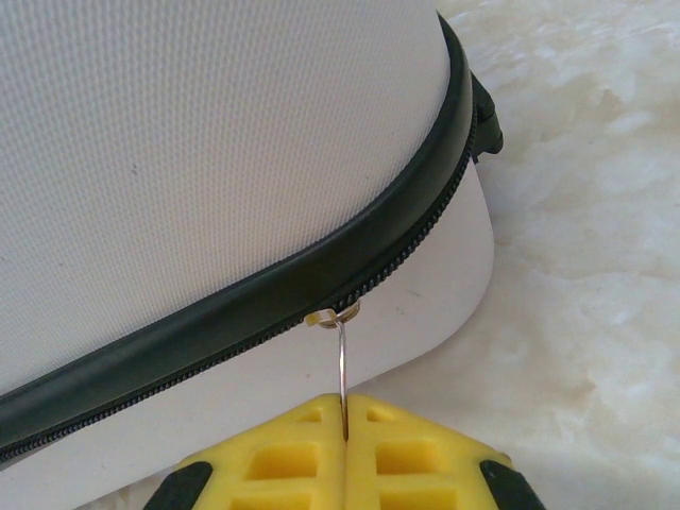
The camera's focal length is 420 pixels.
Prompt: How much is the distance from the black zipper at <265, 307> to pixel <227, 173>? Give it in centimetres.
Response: 2.7 cm

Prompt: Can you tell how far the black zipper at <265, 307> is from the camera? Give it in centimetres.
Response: 8.2 cm

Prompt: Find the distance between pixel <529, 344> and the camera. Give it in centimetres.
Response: 16.5 cm

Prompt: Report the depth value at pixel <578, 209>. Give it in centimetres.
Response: 18.4 cm

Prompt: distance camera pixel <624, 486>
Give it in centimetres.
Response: 12.9 cm

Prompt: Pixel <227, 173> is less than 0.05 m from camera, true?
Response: Nope

